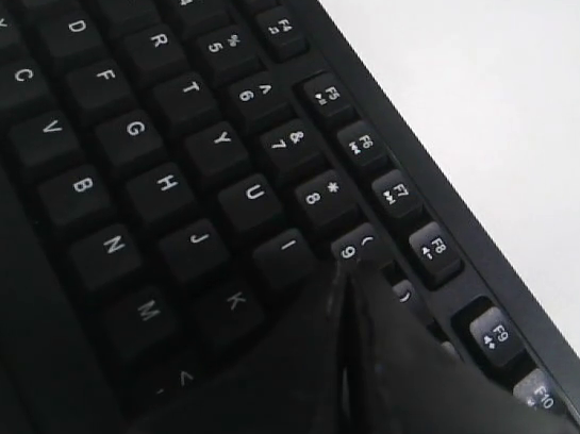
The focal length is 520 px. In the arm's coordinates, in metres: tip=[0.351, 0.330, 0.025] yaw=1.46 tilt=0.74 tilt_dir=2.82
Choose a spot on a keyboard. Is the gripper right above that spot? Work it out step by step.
Keyboard: pixel (160, 105)
Going straight down, the gripper lands at: (329, 334)
Error right in the image ~ -0.051 m
Error up in the image ~ 0.062 m
Image right, in the arm's axes = (cos(yaw), sin(yaw)) = (cos(1.46), sin(1.46)) = (0.111, 0.994)
Image up, in the arm's axes = (-sin(yaw), cos(yaw)) = (-0.994, 0.111)
Move = error right * image right + error up * image up = -0.051 * (0.111, 0.994) + 0.062 * (-0.994, 0.111) = (-0.067, -0.044) m
Target = tip + move = (0.351, 0.330) + (-0.067, -0.044) = (0.284, 0.286) m
Length of the move = sqrt((-0.067)**2 + (-0.044)**2) = 0.080 m
Lined up (within 0.02 m)? 0.080 >= 0.02, so no
